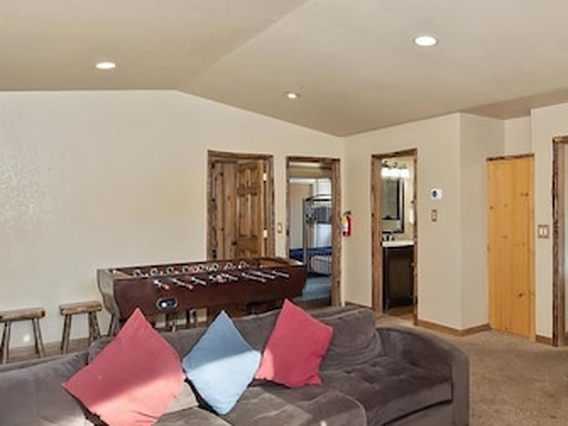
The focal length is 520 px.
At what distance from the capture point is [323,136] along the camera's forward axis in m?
6.95

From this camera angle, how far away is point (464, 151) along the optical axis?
5329mm

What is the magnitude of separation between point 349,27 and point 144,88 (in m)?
2.90

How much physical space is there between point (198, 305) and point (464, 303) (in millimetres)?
2799

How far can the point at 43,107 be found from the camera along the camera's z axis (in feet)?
18.1

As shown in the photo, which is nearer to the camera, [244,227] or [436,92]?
[436,92]

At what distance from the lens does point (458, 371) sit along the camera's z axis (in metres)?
2.90

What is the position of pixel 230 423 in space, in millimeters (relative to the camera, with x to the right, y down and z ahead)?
(-230, 961, 2429)

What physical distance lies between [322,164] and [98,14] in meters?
4.15

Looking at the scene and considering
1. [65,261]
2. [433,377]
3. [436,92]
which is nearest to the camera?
[433,377]

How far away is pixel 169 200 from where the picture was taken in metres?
6.04

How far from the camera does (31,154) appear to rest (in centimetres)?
547

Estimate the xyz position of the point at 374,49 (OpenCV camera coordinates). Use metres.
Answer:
(0.72, -1.29, 3.98)

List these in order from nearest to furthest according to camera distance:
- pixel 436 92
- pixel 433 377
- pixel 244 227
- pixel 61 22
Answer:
pixel 433 377 → pixel 61 22 → pixel 436 92 → pixel 244 227

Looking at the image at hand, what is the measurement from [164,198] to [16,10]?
305 centimetres

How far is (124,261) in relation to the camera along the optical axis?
586cm

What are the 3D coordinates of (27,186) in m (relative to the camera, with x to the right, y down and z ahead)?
(-2.51, -0.27, 5.47)

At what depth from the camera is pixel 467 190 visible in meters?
5.39

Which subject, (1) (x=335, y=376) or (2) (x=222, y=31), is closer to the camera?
(1) (x=335, y=376)

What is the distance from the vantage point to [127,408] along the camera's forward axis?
233 centimetres

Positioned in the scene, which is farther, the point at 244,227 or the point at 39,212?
the point at 244,227

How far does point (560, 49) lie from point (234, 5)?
2.27m

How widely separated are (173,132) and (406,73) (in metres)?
2.86
